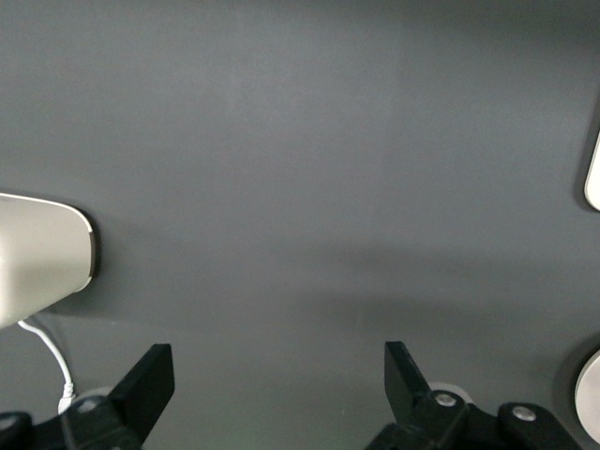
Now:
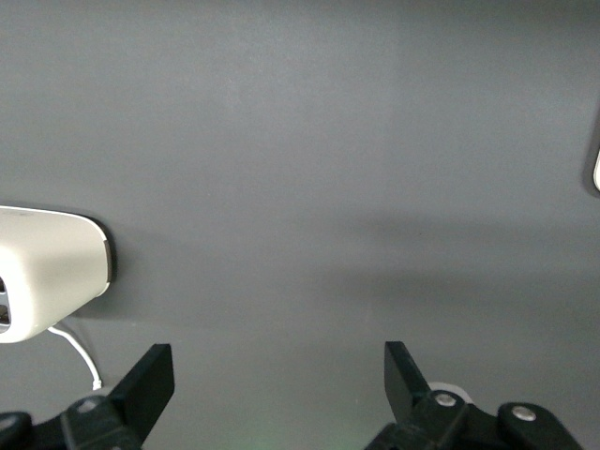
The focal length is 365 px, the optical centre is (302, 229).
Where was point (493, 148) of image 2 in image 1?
[489, 157]
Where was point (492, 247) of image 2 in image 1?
[485, 256]
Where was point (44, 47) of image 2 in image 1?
[42, 29]
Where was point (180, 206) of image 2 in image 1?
[172, 200]
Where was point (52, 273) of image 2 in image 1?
[31, 259]
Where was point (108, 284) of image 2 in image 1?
[90, 279]
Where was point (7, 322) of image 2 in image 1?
out of view
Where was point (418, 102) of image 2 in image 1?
[418, 108]
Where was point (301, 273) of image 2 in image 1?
[293, 275]
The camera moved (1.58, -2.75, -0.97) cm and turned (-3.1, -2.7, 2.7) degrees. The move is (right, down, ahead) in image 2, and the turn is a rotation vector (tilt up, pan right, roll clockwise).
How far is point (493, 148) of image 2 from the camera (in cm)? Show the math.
Same point in image 1: (489, 157)
Lens distortion: small
Without the rotation = (489, 157) rotated by (3.1, 2.7, -2.7) degrees = (510, 125)
Disparity in y = 125 - 148 = -23 px
Pixels from centre = 125 - 229 = -104 px
Depth = (focal length * move down - pixels from centre * move ahead) / disparity = (365 * (-2.75) - (-104) * (-0.97)) / (-23) = (-1003.75 - 100.88) / (-23) = -1104.63 / (-23) = 48.0 cm
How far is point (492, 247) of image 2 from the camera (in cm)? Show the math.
Same point in image 1: (485, 256)
Lens distortion: small
Without the rotation = (485, 256) rotated by (3.1, 2.7, -2.7) degrees = (507, 227)
Disparity in y = 227 - 247 = -20 px
Pixels from centre = 227 - 229 = -2 px
Depth = (focal length * move down - pixels from centre * move ahead) / disparity = (365 * (-2.75) - (-2) * (-0.97)) / (-20) = (-1003.75 - 1.94) / (-20) = -1005.69 / (-20) = 50.3 cm
